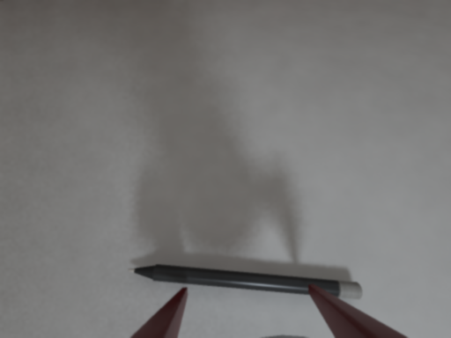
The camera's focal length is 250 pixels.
Question: Suppose you drive the end effector forward by 4 cm. Would you still come up short of point (66, 244)? Reply YES or NO.
Answer: NO

Question: Going 16 cm along the direction the fingers point: short of point (67, 154) still? Reply YES or NO.
Answer: NO

Question: Tell me whether point (158, 48) is above or below the gripper axis in the wrist view, and how far. Use cm.
Answer: Up by 24.0 cm

Question: How should the TCP move vertically in its camera image, up or down, to point straight at point (66, 244)?
Answer: Up

Question: Approach-axis distance from fingertips to the pen, please. Use cm.
Answer: 0.8 cm

Question: What's the left-right separation from the fingertips to point (158, 48)? Use cm.
Answer: Left by 10.3 cm

